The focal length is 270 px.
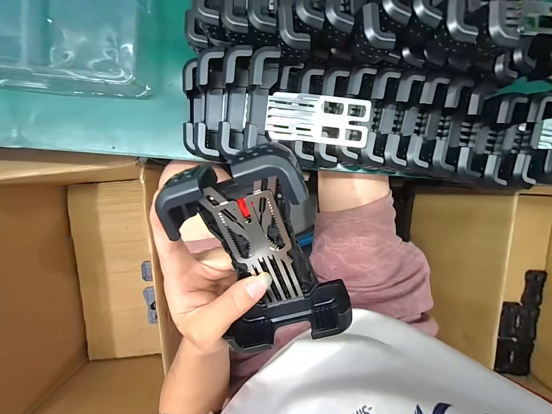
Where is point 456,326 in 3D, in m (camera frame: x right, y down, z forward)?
(0.383, 0.254, 0.564)

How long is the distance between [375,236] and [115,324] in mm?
853

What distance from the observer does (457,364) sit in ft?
0.804

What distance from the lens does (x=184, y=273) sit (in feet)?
0.633

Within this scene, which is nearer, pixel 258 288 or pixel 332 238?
pixel 258 288

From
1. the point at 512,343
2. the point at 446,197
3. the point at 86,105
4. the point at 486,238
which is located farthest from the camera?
the point at 446,197

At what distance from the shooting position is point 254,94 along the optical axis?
0.244 m

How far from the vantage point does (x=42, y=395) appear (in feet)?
2.232

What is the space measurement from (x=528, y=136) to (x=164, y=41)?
0.409 metres

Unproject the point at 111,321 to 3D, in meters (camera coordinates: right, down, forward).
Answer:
(-0.514, 0.359, 0.832)

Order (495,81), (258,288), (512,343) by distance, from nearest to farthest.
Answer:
(258,288) → (495,81) → (512,343)

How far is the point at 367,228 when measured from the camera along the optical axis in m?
0.401

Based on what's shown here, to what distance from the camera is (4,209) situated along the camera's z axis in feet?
1.837

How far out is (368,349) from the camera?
1.083 feet

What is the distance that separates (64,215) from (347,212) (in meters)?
0.807

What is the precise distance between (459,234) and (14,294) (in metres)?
1.027

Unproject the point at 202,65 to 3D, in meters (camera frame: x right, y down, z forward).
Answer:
(-0.062, -0.120, 0.226)

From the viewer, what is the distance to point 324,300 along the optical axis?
21.2 centimetres

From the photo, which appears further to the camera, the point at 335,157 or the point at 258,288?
the point at 335,157

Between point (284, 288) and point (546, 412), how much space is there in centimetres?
18.5

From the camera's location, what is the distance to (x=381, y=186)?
39.7 centimetres

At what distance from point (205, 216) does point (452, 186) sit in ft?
1.974

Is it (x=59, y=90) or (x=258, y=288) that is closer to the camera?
(x=258, y=288)
